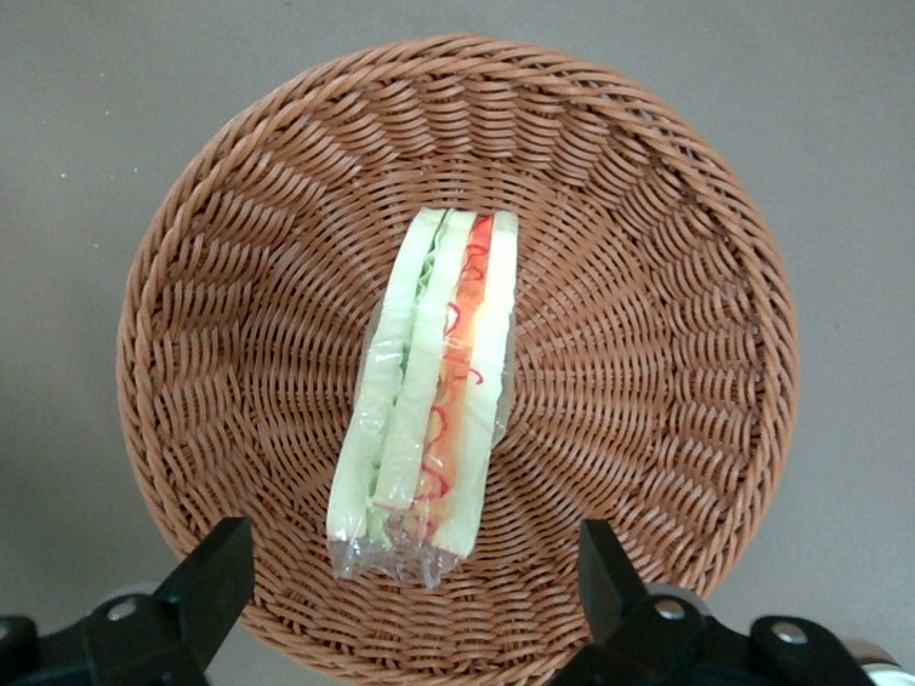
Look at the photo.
Since the sandwich at (425, 393) won't move, the basket at (644, 286) must go to the left in the image to meet it.
best vertical move in the frame to get closer to the basket at (644, 286): up
The way the basket at (644, 286) must go, vertically in the frame, to land at the sandwich at (425, 393) is down.
